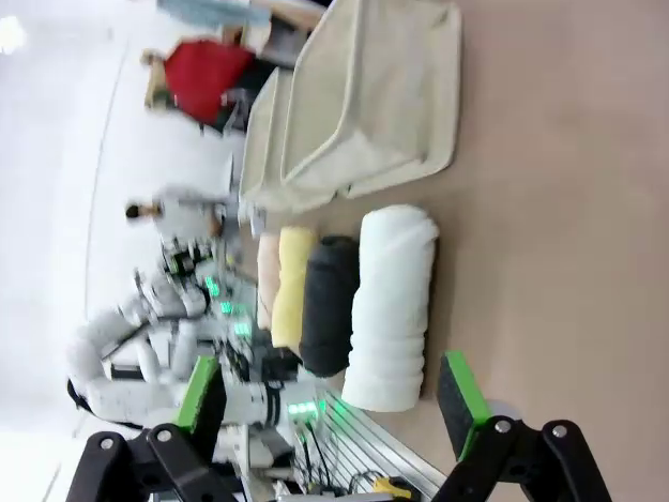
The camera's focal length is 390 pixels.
Prompt: Next: the surface at <78, 134> or the surface at <616, 252>, which is closer to the camera?
Response: surface at <616, 252>

Prompt: In three-dimensional space, how far apart are the surface at <490, 67> and the surface at <555, 364>? Use millimeters. Just the number.
Response: 287

Prompt: Depth of the surface at <614, 61> from the viewer? Use millimeters. Just the number.
Response: 214

Prompt: Of the surface at <490, 67> and the surface at <102, 222>, which has the smaller depth?
Response: surface at <490, 67>

